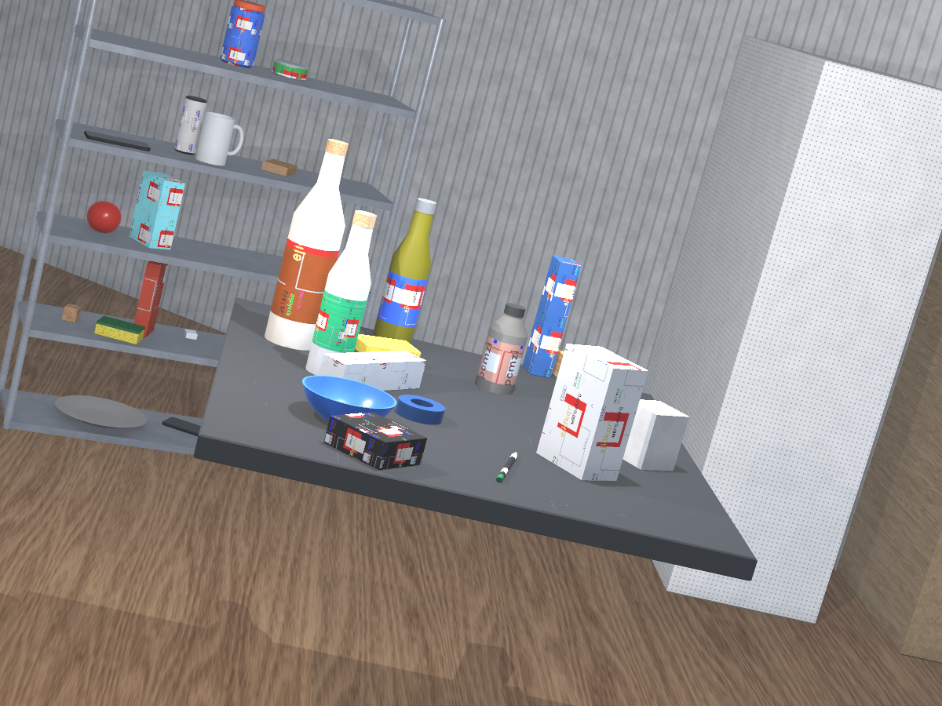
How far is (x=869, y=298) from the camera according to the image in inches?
162.16

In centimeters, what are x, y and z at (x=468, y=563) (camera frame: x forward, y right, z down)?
(409.7, -0.6, 48.6)

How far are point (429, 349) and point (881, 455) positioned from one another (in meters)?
2.234

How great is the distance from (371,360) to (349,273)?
12.2cm

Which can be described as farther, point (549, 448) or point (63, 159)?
point (63, 159)

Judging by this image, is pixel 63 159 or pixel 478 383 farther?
pixel 63 159

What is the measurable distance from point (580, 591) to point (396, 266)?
64.10 inches

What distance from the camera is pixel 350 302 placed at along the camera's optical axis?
2.419m

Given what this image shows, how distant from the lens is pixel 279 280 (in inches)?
100.43

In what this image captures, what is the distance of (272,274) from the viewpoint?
4295mm

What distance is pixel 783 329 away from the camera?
412.2 centimetres

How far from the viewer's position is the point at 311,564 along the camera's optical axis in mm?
3835

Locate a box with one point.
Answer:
(655, 436)

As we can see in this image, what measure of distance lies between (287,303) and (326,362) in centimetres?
18.3

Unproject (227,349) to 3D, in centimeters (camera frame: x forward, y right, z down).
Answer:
(245.5, -33.7, -0.5)

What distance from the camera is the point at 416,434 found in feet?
7.052

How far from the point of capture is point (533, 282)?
5117 millimetres

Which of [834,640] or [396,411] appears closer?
[396,411]
